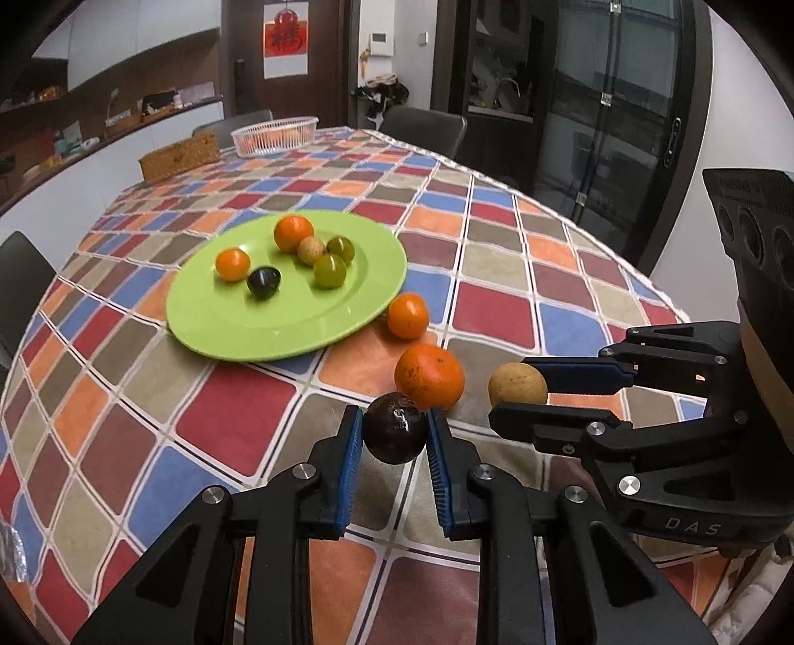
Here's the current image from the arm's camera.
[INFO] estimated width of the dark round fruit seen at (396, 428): 2.8 centimeters
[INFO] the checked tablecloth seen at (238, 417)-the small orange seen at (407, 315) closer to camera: the checked tablecloth
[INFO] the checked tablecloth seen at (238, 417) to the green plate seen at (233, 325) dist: 7.7 centimeters
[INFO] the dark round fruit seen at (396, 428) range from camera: 11.0 centimeters
